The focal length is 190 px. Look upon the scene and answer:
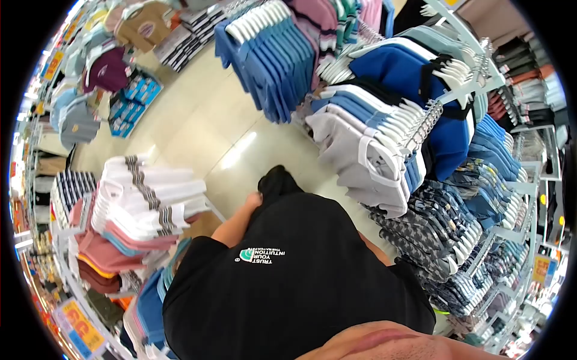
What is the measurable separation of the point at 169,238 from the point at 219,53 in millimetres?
931

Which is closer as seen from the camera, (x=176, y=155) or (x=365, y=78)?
(x=365, y=78)

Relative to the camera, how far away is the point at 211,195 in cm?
158.4

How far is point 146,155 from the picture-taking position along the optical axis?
61.28 inches

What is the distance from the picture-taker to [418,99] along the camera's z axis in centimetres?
41.5

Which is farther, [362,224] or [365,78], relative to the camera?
[362,224]

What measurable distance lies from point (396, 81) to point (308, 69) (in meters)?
0.337

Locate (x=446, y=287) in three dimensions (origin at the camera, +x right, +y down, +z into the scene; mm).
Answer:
(811, 530, 615)

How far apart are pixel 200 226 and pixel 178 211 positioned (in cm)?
92.8

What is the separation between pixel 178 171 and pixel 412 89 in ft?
5.339

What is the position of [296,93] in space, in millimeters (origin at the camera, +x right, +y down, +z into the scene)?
(12, -388, 688)

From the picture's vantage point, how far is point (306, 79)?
2.161 ft

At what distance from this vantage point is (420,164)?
51.1cm

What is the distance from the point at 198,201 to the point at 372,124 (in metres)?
1.163

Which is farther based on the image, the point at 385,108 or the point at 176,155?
the point at 176,155

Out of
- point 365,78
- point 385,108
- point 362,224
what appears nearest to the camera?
point 385,108

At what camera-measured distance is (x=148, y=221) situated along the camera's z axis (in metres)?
0.577

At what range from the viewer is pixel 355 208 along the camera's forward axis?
4.642ft

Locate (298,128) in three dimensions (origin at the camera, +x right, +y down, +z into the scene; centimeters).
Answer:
(3.8, -49.1, 148.1)

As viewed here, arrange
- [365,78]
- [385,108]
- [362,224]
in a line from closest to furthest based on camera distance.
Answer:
[385,108], [365,78], [362,224]

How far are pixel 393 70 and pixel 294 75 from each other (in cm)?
34.7

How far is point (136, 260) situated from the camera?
2.150 feet

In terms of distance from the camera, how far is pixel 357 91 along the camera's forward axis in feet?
1.663
